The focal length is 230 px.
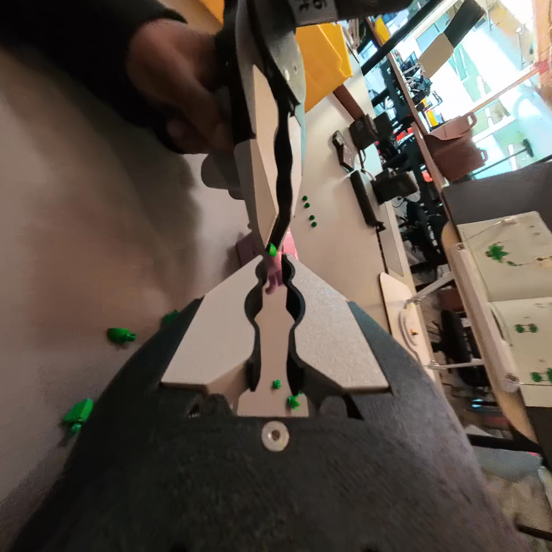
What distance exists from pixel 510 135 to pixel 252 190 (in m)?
7.245

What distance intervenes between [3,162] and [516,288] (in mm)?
541

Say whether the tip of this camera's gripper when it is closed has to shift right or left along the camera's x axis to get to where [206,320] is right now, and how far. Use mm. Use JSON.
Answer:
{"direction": "left", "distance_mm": 26}

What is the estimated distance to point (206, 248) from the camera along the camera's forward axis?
0.213m

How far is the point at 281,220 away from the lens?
0.514ft

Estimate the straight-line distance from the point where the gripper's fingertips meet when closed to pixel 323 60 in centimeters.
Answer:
42.5

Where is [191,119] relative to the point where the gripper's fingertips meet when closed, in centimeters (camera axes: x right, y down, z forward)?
(-5.8, -9.3, 0.7)

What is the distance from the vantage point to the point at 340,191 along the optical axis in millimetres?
475

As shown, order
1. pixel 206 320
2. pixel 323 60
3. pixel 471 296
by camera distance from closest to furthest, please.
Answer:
pixel 206 320 → pixel 471 296 → pixel 323 60

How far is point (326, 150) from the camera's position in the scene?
1.609ft

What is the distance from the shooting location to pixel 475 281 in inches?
13.29

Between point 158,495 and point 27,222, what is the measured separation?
170 millimetres

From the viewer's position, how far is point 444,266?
2.916 m

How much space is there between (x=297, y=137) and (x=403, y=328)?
1.348ft

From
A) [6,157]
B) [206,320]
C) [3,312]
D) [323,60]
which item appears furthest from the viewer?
[323,60]

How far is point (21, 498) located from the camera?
10.3 centimetres

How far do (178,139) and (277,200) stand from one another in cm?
9.5

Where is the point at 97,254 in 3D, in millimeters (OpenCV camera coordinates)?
(-118, -15, 154)

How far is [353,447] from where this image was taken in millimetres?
48

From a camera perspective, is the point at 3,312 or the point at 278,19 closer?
the point at 3,312

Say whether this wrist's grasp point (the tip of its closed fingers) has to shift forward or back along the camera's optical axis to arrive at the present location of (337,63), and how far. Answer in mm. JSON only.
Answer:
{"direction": "forward", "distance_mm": 236}

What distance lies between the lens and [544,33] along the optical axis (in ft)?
13.976

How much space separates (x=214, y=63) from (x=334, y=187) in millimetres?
342

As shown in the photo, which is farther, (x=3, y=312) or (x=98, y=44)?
(x=98, y=44)

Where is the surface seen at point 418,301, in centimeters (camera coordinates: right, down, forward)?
(30.8, 5.4, 50.1)

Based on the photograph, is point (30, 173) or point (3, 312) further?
point (30, 173)

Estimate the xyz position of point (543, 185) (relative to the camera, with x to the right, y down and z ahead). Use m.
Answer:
(0.425, -0.144, 0.368)
